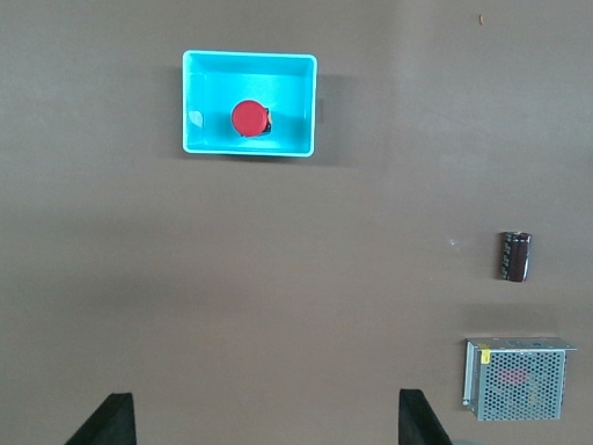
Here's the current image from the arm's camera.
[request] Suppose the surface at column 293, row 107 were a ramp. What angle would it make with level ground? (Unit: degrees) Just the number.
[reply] 2
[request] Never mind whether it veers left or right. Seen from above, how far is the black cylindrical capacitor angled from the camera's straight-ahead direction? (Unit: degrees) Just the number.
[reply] 6
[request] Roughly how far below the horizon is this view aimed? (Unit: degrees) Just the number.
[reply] 82
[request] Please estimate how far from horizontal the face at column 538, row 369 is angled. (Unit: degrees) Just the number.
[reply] 2
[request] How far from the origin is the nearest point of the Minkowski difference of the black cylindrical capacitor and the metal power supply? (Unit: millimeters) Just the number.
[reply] 78
